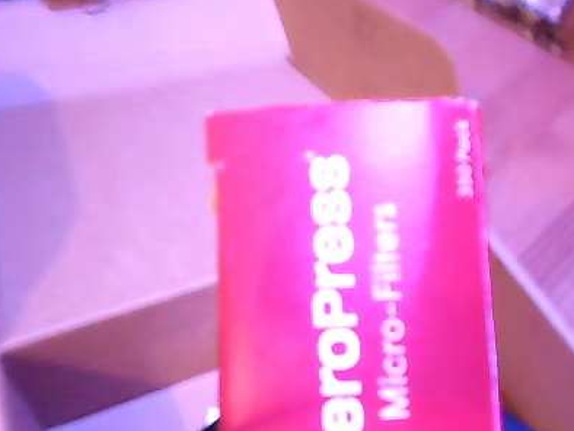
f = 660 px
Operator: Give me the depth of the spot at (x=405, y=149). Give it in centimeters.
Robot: Measured from the camera, the spot at (x=405, y=149) is 8.5 cm away.
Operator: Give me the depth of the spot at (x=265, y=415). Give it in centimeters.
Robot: Measured from the camera, the spot at (x=265, y=415) is 7.8 cm away.
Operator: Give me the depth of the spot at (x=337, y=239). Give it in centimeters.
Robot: Measured from the camera, the spot at (x=337, y=239) is 8.2 cm away.
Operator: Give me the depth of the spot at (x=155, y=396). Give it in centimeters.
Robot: Measured from the camera, the spot at (x=155, y=396) is 27.3 cm away.
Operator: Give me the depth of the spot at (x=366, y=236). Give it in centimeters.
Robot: Measured from the camera, the spot at (x=366, y=236) is 8.2 cm away.
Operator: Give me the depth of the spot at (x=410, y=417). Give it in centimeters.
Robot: Measured from the camera, the spot at (x=410, y=417) is 7.8 cm away.
